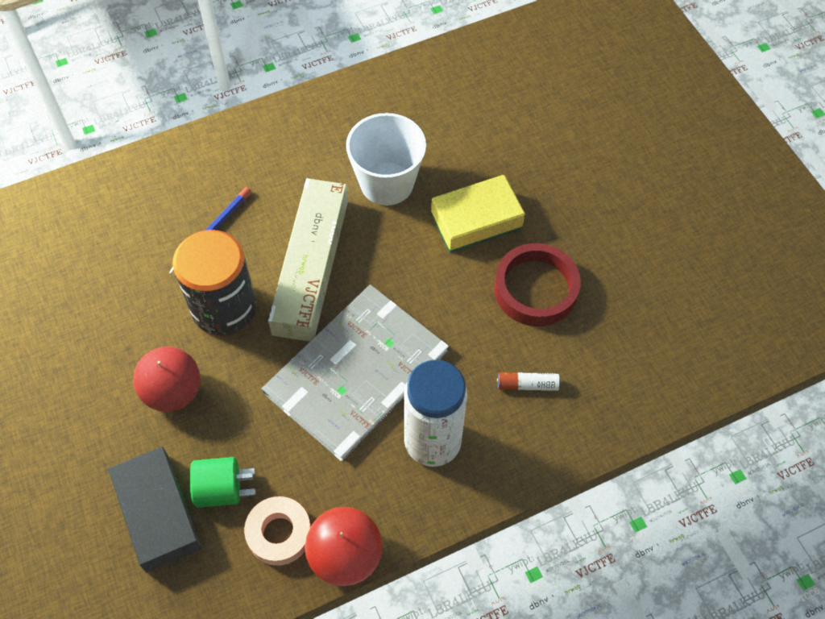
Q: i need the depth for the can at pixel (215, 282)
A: 1054 mm
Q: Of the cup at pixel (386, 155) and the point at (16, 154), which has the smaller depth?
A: the cup at pixel (386, 155)
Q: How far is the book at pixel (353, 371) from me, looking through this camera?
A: 1114 mm
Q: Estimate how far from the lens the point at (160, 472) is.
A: 1040 mm
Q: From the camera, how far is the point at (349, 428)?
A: 1083 mm
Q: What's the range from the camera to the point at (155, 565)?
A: 1014 mm
